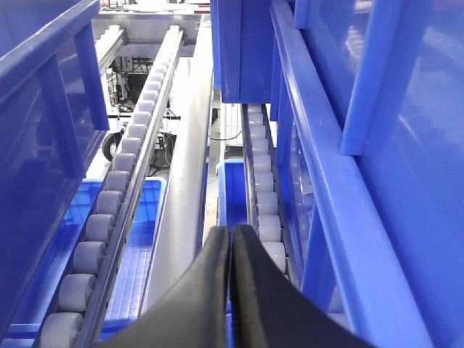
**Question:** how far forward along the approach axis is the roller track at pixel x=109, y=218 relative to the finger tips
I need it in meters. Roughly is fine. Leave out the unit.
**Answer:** 0.22

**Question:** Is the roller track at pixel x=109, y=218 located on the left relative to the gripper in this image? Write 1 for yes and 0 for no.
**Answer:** 1

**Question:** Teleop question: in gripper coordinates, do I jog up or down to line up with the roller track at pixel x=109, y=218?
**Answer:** down

